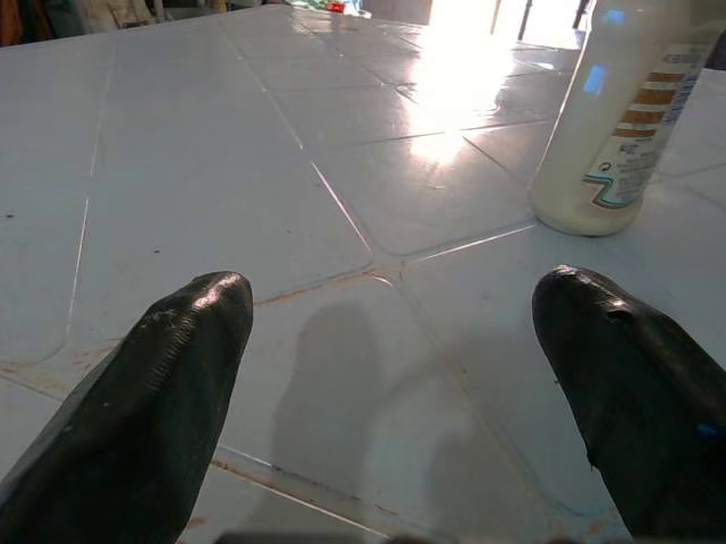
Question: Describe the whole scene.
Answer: Two dark gripper fingers reach over a pale, shiny tiled surface with brownish stains along some of the joints. A cream-coloured bottle with a label stands at the upper right. Bright light reflects off the tiles near the top, where some background clutter is partly visible.

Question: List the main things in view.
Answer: A whitish bottle with a label, two black gripper fingers, a pale tiled surface and some clutter in the background.

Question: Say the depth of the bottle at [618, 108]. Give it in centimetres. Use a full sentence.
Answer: The depth of the bottle at [618, 108] is 19.1cm.

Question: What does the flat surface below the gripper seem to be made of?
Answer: Glossy ceramic tiles

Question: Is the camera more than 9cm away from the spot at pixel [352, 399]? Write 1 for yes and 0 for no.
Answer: 1

